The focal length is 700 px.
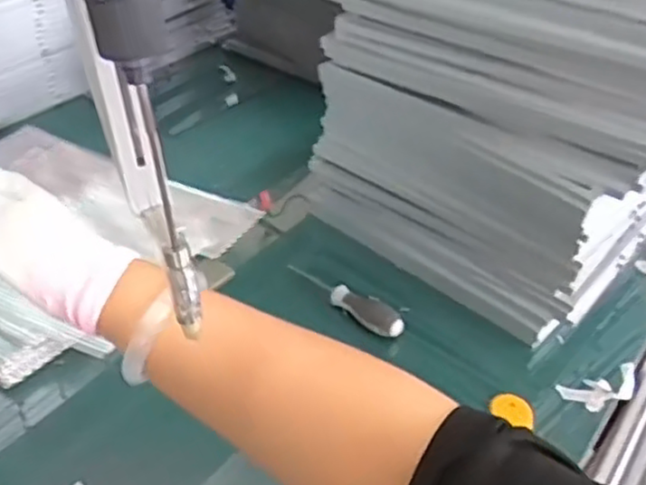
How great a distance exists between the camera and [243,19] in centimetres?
122.5

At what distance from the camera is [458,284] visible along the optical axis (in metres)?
0.783

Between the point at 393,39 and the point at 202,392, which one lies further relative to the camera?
the point at 393,39

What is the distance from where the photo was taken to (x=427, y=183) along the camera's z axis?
75.4cm

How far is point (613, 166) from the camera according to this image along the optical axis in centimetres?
58.5

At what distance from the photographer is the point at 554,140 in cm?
61.8

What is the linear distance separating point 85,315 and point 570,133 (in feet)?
1.396

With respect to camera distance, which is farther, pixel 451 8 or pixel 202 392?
pixel 451 8

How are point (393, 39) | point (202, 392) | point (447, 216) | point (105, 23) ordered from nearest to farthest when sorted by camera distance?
point (105, 23), point (202, 392), point (393, 39), point (447, 216)

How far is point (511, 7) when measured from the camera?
599mm

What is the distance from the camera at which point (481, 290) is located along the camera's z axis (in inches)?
30.02

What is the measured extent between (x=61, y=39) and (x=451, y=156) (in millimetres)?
653

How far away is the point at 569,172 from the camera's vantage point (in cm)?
61.3

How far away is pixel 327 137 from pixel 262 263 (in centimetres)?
21.7

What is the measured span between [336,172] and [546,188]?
0.278 m

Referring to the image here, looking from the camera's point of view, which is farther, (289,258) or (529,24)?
(289,258)

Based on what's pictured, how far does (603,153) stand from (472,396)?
0.387 metres

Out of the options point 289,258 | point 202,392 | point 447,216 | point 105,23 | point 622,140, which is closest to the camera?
point 105,23

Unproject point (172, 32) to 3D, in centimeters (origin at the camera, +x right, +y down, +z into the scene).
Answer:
(-26.0, -36.3, 121.1)

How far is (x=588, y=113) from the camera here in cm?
58.8

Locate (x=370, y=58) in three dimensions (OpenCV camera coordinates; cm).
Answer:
(4.7, -18.2, 69.3)

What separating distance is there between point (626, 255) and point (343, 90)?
0.365 meters

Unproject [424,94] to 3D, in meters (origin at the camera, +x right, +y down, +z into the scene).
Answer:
(0.100, -0.145, 0.687)
